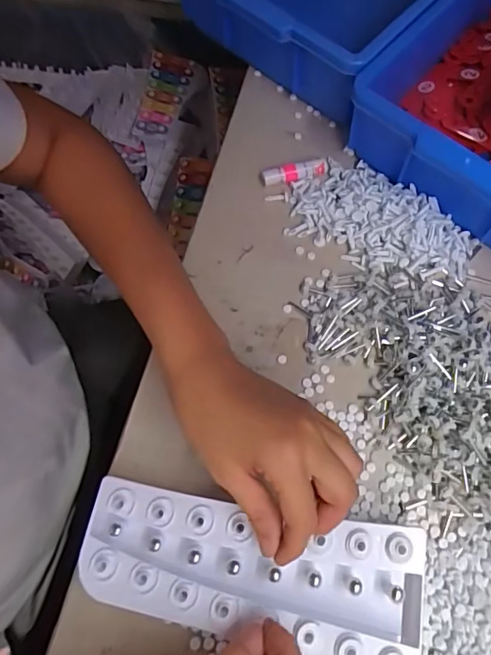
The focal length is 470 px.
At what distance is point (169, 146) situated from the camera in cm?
91.1

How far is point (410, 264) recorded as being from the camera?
0.415m

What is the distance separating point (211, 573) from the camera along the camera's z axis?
13.85 inches

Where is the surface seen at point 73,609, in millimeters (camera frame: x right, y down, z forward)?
(-115, 193, 371)

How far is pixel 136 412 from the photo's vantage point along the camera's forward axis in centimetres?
40.5

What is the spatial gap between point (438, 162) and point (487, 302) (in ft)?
0.456

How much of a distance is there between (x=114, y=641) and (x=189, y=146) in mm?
792

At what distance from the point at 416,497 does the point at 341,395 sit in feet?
0.315

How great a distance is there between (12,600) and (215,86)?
889mm

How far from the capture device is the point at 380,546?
0.331 meters

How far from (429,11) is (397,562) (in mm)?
469

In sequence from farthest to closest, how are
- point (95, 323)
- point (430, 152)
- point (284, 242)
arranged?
point (95, 323), point (284, 242), point (430, 152)

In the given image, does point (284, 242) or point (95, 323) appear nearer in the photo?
point (284, 242)

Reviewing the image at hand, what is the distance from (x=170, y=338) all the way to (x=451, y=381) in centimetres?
22.8

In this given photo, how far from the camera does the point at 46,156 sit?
390 millimetres

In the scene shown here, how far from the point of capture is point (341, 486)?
0.995 feet

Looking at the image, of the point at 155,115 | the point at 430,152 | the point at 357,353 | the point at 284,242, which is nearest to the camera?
the point at 430,152

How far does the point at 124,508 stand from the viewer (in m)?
0.352

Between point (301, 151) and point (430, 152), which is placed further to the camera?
point (301, 151)

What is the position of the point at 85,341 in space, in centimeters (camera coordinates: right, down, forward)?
(-15.5, 1.0, 49.9)

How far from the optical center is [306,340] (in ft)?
1.348

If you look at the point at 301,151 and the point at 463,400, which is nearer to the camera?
the point at 463,400

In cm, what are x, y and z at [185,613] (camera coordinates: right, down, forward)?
(-3.5, 18.0, 33.0)
